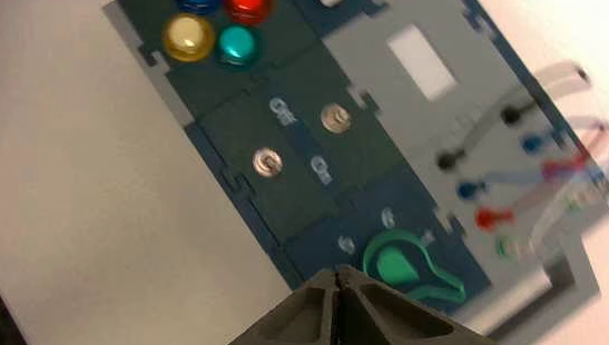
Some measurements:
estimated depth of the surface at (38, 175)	39.1 cm
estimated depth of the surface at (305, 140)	31.3 cm
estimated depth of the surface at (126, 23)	32.1 cm
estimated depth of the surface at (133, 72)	40.7 cm
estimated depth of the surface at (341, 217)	30.6 cm
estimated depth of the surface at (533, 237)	30.7 cm
